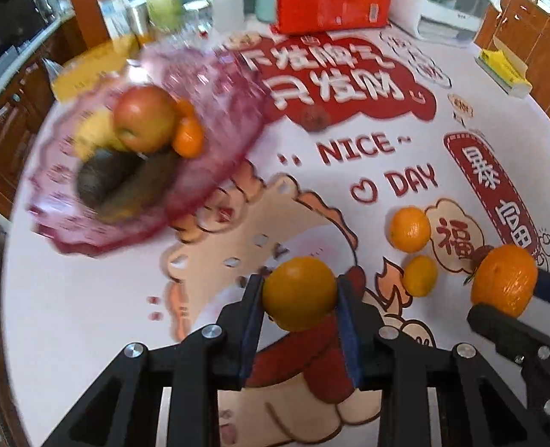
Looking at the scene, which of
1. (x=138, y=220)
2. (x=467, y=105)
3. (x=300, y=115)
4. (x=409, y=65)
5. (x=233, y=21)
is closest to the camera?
(x=138, y=220)

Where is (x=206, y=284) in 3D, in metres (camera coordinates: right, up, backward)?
(-0.058, -0.052, -0.214)

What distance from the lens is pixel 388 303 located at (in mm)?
203

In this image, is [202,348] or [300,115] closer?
[202,348]

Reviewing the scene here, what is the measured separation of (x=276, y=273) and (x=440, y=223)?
0.214 meters

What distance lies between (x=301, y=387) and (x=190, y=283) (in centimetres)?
12.6

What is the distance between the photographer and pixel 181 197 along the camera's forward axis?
0.222 metres

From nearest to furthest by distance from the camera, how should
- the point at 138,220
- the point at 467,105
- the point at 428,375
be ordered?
1. the point at 428,375
2. the point at 138,220
3. the point at 467,105

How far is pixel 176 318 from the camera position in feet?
0.661

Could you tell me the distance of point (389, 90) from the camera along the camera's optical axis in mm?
333

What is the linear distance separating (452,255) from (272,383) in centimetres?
20.8

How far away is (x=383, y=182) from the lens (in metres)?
0.257

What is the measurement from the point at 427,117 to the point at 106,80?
0.451 metres

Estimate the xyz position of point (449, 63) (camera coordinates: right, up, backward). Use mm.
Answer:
(373, 349, -398)

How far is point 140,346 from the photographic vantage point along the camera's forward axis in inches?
2.79

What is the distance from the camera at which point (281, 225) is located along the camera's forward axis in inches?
9.34

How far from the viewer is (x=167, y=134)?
218mm

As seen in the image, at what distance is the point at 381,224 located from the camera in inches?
9.30

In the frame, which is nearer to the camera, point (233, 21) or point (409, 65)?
point (409, 65)

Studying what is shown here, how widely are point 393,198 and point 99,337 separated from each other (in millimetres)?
323

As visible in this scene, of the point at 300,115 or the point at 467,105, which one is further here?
the point at 467,105

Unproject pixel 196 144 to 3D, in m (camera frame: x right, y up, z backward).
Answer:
(-0.077, 0.077, -0.242)

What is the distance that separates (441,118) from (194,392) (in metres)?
0.416
